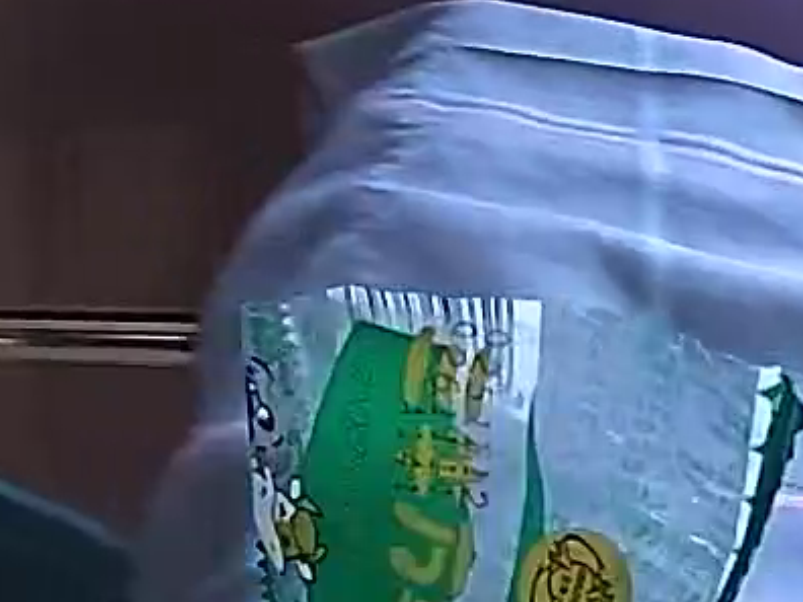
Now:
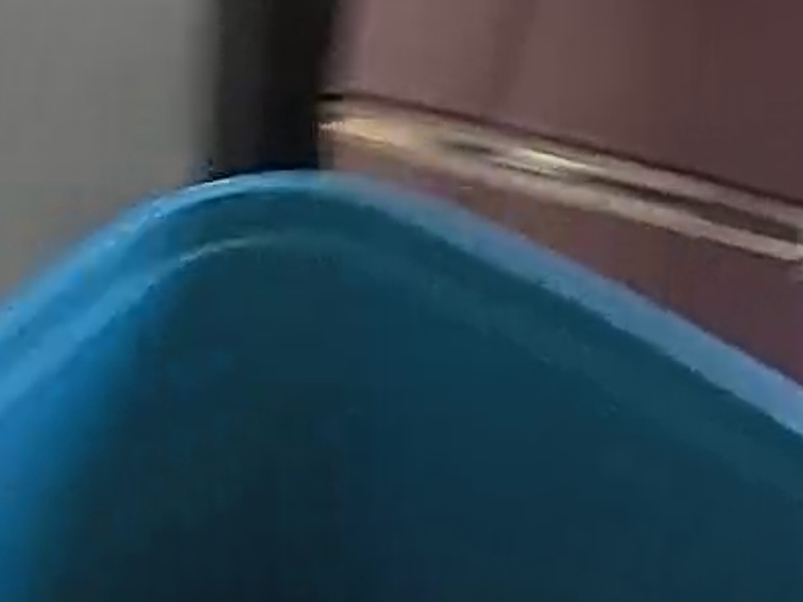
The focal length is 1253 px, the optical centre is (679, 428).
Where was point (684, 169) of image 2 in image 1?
[184, 313]
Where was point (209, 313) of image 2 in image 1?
out of view
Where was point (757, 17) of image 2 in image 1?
[204, 160]
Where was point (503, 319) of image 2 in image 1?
out of view
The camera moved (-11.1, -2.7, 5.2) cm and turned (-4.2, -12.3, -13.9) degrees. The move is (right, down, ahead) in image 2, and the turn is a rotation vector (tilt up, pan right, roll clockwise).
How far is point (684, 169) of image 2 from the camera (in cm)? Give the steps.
In image 1: (184, 313)
Lens distortion: too large to triangulate
Estimated depth ≈ 67.7 cm
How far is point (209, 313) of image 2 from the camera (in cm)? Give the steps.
In image 1: out of view, so can't triangulate
Estimated depth ≈ 25.2 cm
